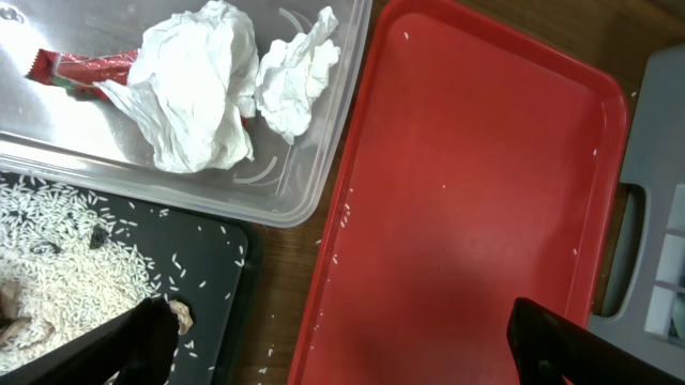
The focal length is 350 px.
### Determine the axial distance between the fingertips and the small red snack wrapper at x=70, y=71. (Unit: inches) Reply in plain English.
Ignoring sideways offset, the small red snack wrapper at x=70, y=71 is ahead of the fingertips along the gripper's axis by 6.5 inches.

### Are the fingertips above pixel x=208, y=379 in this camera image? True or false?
True.

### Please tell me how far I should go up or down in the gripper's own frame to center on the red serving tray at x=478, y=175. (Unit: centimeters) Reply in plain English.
The up/down offset of the red serving tray at x=478, y=175 from the tool axis, in the gripper's own frame, is 6.0 centimeters down.

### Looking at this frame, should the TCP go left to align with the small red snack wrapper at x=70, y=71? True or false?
True

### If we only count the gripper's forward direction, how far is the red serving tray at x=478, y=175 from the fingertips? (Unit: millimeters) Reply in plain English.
The fingertips would draw level with the red serving tray at x=478, y=175 after a forward move of 240 millimeters.

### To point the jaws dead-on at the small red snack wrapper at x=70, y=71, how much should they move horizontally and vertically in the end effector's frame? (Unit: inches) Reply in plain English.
The in-plane displacement from the gripper axis to the small red snack wrapper at x=70, y=71 amounts to 7.0 inches to the left and 1.8 inches up.

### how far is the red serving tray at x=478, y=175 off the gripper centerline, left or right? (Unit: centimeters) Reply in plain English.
With respect to the gripper tips, the lateral displacement of the red serving tray at x=478, y=175 is 13.2 centimeters to the right.

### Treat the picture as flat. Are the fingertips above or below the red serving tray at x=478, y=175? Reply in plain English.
In the picture, the fingertips are below the red serving tray at x=478, y=175.

